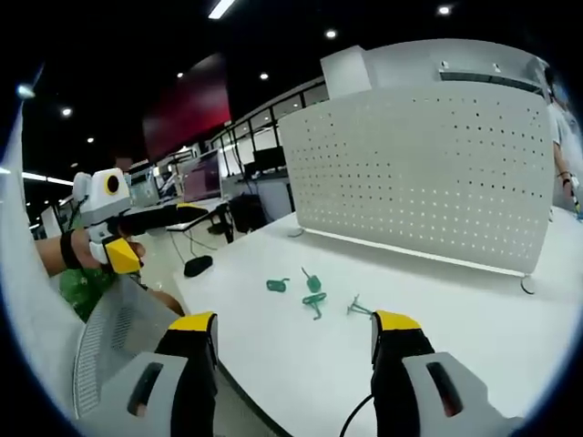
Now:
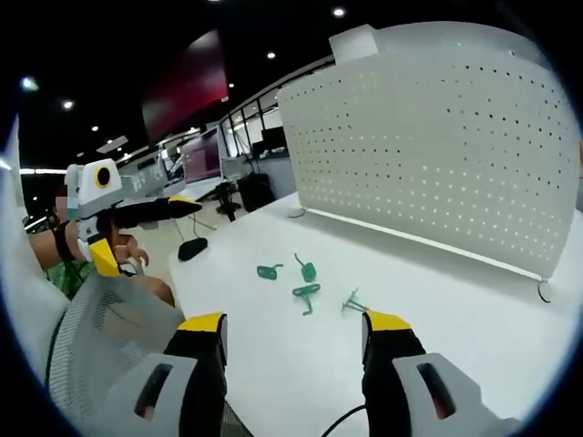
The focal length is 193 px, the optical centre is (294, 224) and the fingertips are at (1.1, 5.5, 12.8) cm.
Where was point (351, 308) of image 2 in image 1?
[355, 311]
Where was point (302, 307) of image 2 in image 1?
[312, 313]
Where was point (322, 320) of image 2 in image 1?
[330, 322]
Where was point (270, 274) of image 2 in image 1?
[279, 287]
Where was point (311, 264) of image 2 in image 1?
[315, 276]
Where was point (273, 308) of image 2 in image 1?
[285, 316]
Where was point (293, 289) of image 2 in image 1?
[303, 298]
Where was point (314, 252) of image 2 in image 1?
[318, 266]
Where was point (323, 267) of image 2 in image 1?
[327, 278]
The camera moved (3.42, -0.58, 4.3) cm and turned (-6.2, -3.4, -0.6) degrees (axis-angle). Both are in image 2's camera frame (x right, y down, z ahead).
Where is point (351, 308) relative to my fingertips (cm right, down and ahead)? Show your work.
Match in image 1: (355, 311)
Lens distortion: too large to triangulate
Depth by eye: about 25.0 cm
Right of the camera: about 8.1 cm
Down from the camera: about 12.0 cm
From the fingertips = (right, down, depth) - fingertips = (8.1, 12.0, 25.0) - (1.1, 5.5, 12.8) = (7.0, 6.5, 12.2) cm
If I closed now, would that point be between the fingertips? no
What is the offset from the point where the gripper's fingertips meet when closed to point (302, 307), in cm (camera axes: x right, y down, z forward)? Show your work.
Match in image 1: (312, 313)
Lens distortion: small
Without the rotation = (312, 313) rotated by (6.2, 3.4, 0.6) degrees = (322, 290)
Parallax in x = 322 - 302 = 20 px
Pixels from centre = 322 - 294 = 28 px
Depth = (focal length * move right - pixels from centre * move ahead) / parallax = (193 * 3.42 - 28 * 4.3) / 20 = (660.06 - 120.4) / 20 = 539.66 / 20 = 27.0 cm
Right of the camera: about 1.3 cm
Down from the camera: about 12.3 cm
From the fingertips = (right, down, depth) - fingertips = (1.3, 12.3, 27.0) - (1.1, 5.5, 12.8) = (0.2, 6.8, 14.2) cm
If I closed now, would that point be between the fingertips? no
